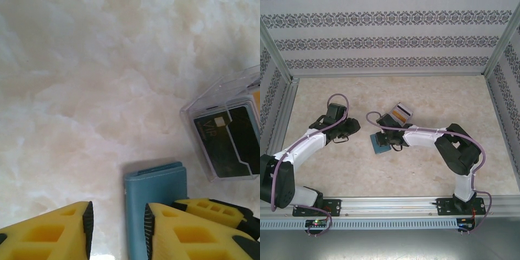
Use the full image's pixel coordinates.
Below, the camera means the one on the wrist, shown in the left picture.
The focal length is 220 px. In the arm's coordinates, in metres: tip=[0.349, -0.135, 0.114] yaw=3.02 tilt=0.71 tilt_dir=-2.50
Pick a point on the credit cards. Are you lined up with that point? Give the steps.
Credit cards: at (229, 140)
Where the gripper would land, going straight down: (55, 176)
Offset right in the picture ≈ 0.176 m
Offset up in the picture ≈ 0.031 m
Picture right, in the arm's axes = (cos(yaw), sin(yaw)) = (cos(3.02), sin(3.02)) = (-0.993, 0.121)
Picture up, in the arm's axes = (-sin(yaw), cos(yaw)) = (-0.121, -0.993)
Move = offset right × picture right + offset up × picture up = 0.176 × (-0.993, 0.121) + 0.031 × (-0.121, -0.993) = (-0.179, -0.009) m
New position = tip + move = (0.349, -0.135) + (-0.179, -0.009) = (0.170, -0.144) m
Distance to move = √((-0.179)² + (-0.009)²) = 0.179 m
Lined up (within 0.02 m)? 0.179 ≥ 0.02, so no
